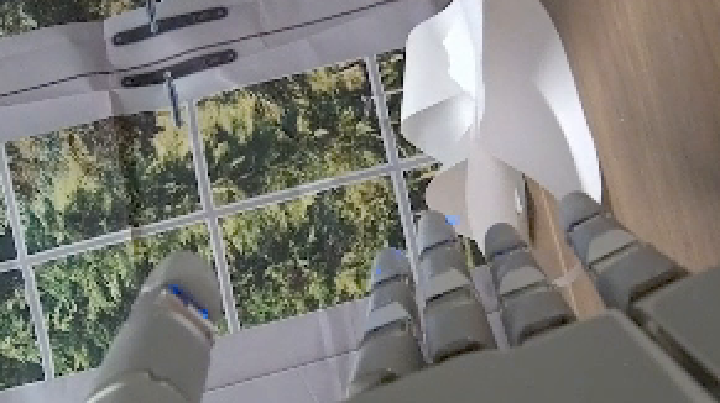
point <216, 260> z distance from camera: 584 mm.
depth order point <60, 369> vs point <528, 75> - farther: Point <60, 369>.
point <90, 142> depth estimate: 593 mm.
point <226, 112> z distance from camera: 595 mm.
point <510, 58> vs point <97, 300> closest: Point <510, 58>.
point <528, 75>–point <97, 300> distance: 490 mm.
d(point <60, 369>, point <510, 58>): 542 mm.
